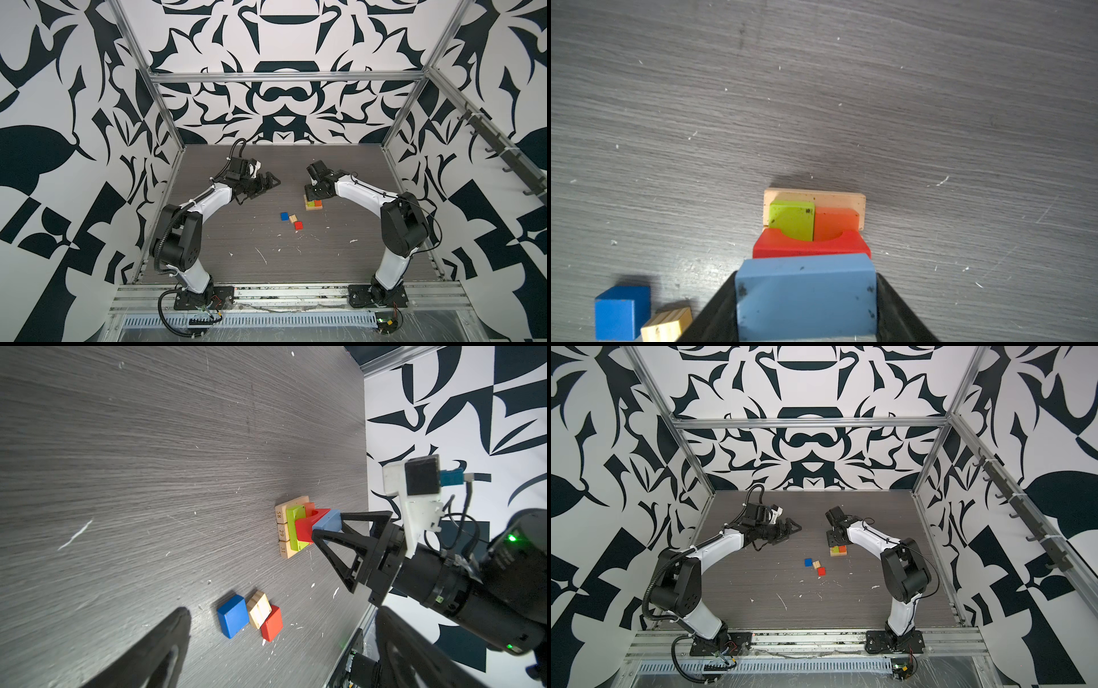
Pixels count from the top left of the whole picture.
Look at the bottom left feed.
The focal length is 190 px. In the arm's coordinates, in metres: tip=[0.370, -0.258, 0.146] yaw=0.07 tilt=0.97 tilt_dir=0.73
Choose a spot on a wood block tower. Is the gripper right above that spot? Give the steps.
Wood block tower: at (297, 526)
Spot straight below the gripper: (173, 574)
Error right in the picture ~ 0.151 m
Error up in the picture ~ 0.041 m
Picture right, in the arm's axes = (cos(yaw), sin(yaw)) = (cos(0.07), sin(0.07)) = (0.998, 0.070)
Picture up, in the arm's axes = (-sin(yaw), cos(yaw)) = (-0.070, 0.998)
Move = error right * picture right + error up * picture up = 0.151 * (0.998, 0.070) + 0.041 * (-0.070, 0.998) = (0.148, 0.051) m
Target = tip + move = (0.370, -0.258) + (0.148, 0.051) = (0.518, -0.207) m
Distance to move = sqrt(0.148**2 + 0.051**2) = 0.157 m
Lined up (within 0.02 m)? 0.157 >= 0.02, so no
